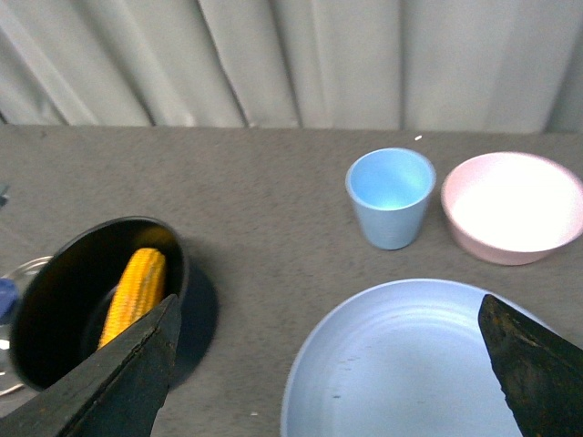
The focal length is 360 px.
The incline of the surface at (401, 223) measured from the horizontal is 81°.
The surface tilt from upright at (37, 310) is 9°.
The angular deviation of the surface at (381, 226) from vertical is 10°.
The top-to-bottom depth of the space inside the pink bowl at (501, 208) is 44mm.
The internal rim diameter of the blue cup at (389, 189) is 73mm.
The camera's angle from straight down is 40°.
